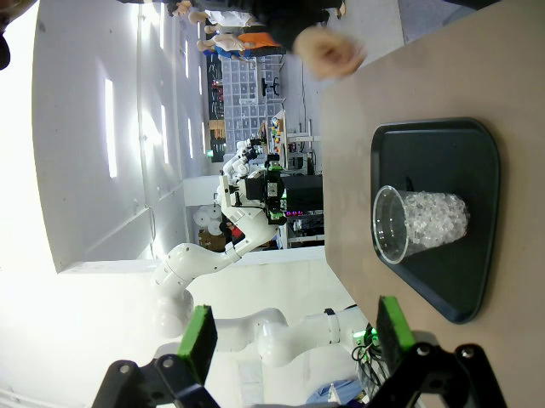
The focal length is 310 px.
Prompt: I need the actual distance from pixel <80, 389> to pixel <529, 244>, not the on-screen one. Measure in metres. Digits only.
Response: 1.659

Prompt: Quick one: depth of pixel <224, 289>? Measure in metres. Digits only.
Response: 1.105

Prompt: How long would a straight line from pixel <22, 54> to pixel <224, 289> be? Measure in metres. Digits only.
Response: 1.776

Prompt: the camera and pixel <489, 290> less than 0.2 metres apart? Reply YES or NO.
Response: NO

Prompt: Compute the depth of pixel <22, 54> in camera coordinates. Measure in metres. Digits only.
Response: 1.229

